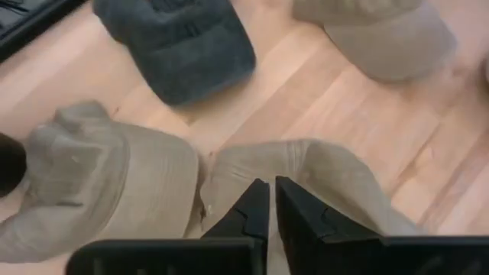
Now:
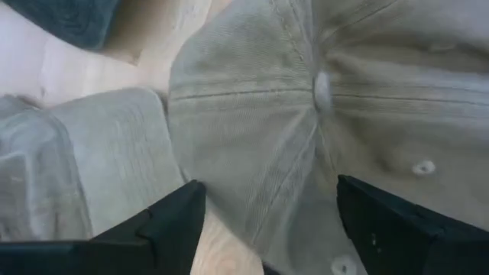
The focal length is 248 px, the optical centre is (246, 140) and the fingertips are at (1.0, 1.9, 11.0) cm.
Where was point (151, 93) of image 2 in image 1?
[193, 149]
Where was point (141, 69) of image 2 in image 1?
[191, 130]
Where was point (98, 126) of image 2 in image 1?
[153, 153]
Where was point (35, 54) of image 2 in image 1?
[127, 87]
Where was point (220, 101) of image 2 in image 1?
[247, 182]
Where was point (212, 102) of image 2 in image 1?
[243, 181]
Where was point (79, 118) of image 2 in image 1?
[142, 142]
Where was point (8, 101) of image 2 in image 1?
[94, 106]
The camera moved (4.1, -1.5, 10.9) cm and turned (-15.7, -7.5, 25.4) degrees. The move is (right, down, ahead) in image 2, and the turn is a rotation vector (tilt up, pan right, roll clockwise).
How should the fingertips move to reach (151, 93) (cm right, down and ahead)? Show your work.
Match in image 1: (193, 149)
Lens distortion: small
Without the rotation = (193, 149) rotated by (15.7, 7.5, -25.4) degrees = (219, 98)
Parallax in x = 219 − 151 = 68 px
Pixels from centre = 219 − 246 = -27 px
Depth = (focal length × move right − pixels from centre × move ahead) / parallax = (248 × 4.1 − (-27) × 10.9) / 68 = (1016.8 − (-294.3)) / 68 = 1311.1 / 68 = 19.3 cm
Right of the camera = (x − centre x) × depth / focal length = (151 − 246) × 19.3 / 248 = -7.4 cm
Down from the camera = (y − centre y) × depth / focal length = (93 − 140) × 19.3 / 248 = -3.7 cm
Offset = (right, down, depth) − fingertips = (-7.4, -3.7, 19.3) − (1.0, 1.9, 11.0) = (-8.4, -5.6, 8.3) cm
If I closed now, would that point be between the fingertips? no
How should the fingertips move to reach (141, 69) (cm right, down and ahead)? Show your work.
Match in image 1: (191, 130)
Lens distortion: small
Without the rotation = (191, 130) rotated by (15.7, 7.5, -25.4) degrees = (208, 81)
Parallax in x = 208 − 141 = 67 px
Pixels from centre = 208 − 246 = -38 px
Depth = (focal length × move right − pixels from centre × move ahead) / parallax = (248 × 4.1 − (-38) × 10.9) / 67 = (1016.8 − (-414.2)) / 67 = 1431 / 67 = 21.4 cm
Right of the camera = (x − centre x) × depth / focal length = (141 − 246) × 21.4 / 248 = -9.1 cm
Down from the camera = (y − centre y) × depth / focal length = (69 − 140) × 21.4 / 248 = -6.1 cm
Offset = (right, down, depth) − fingertips = (-9.1, -6.1, 21.4) − (1.0, 1.9, 11.0) = (-10.1, -8.0, 10.4) cm
If I closed now, would that point be between the fingertips? no
